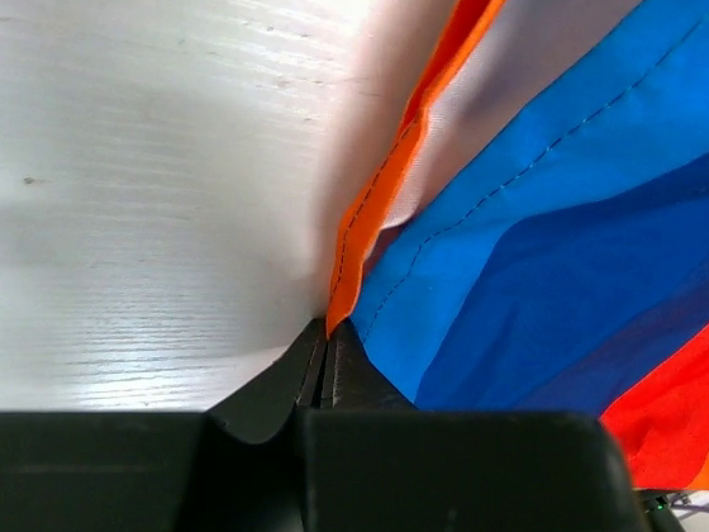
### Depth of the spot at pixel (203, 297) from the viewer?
Depth: 12.2 cm.

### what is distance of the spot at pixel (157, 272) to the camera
That's 11.3 cm.

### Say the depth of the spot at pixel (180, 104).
8.6 cm from the camera.

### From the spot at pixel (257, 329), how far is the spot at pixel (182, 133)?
Estimated: 6.4 cm.

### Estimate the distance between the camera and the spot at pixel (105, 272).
It's roughly 10.8 cm from the lens.

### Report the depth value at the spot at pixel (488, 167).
Somewhere near 12.4 cm.

